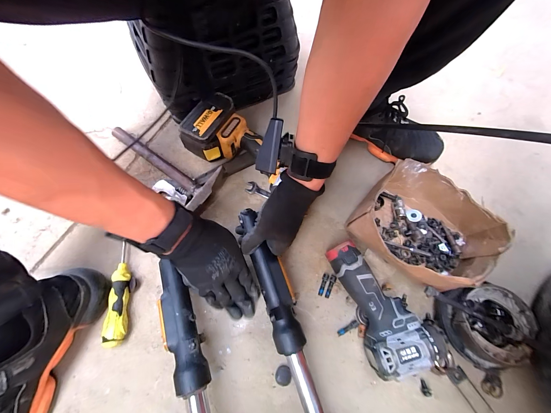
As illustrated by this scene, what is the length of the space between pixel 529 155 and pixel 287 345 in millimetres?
691

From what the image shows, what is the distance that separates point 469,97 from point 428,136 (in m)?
0.278

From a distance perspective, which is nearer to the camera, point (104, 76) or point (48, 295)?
point (48, 295)

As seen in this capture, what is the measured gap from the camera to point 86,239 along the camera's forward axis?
43.3cm

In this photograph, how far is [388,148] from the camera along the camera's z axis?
18.39 inches

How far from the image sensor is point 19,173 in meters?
0.160

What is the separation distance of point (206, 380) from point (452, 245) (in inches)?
17.73

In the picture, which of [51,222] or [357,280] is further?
[51,222]

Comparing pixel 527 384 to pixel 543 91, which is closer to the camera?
pixel 527 384

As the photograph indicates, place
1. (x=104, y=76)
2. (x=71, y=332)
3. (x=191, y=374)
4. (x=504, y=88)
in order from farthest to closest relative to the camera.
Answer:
1. (x=504, y=88)
2. (x=104, y=76)
3. (x=71, y=332)
4. (x=191, y=374)

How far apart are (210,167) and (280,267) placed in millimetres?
263

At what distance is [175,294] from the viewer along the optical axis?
0.337 metres

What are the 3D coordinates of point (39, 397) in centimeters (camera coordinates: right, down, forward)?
(-31.6, 25.6, 31.4)

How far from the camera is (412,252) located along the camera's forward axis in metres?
0.423

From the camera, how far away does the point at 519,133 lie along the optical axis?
0.508ft

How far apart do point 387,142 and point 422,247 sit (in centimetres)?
20.9

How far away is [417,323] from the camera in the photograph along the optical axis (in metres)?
0.342

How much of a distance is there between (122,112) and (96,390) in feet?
1.830

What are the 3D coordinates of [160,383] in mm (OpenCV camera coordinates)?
(-169, 259, 343)

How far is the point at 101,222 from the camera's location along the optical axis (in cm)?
21.3

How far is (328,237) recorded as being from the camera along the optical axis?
0.443 m

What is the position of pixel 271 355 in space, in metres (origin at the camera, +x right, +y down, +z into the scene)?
(-0.006, 0.232, 0.365)

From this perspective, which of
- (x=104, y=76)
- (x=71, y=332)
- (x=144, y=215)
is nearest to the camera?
(x=144, y=215)
